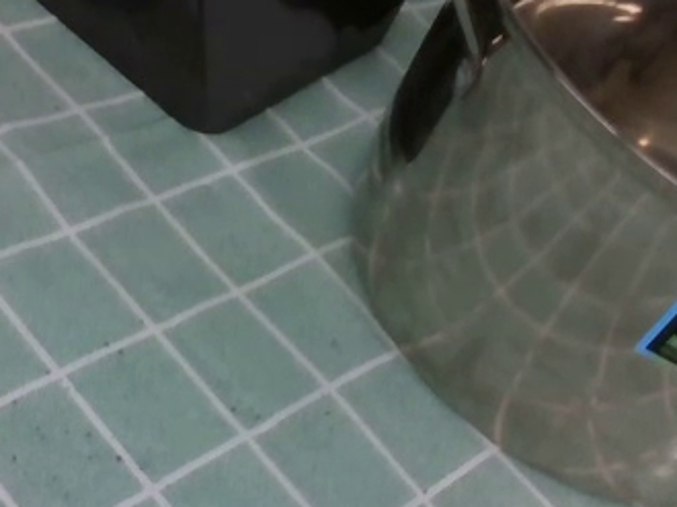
the spot at <60, 388> observed depth: 370 mm.
the spot at <152, 403> distance from lens: 380 mm.
viewer distance to the spot at <466, 21>: 387 mm.
front-most of the spot at <91, 276>, the spot at <655, 115>: The spot at <91, 276>.
camera depth of the spot at <234, 329>: 414 mm.
spatial distance the spot at <639, 469> to the spot at <466, 21>: 154 mm.
real distance the spot at <234, 329> to the spot at <655, 115>: 227 mm.
the spot at <639, 469> camera distance: 413 mm.
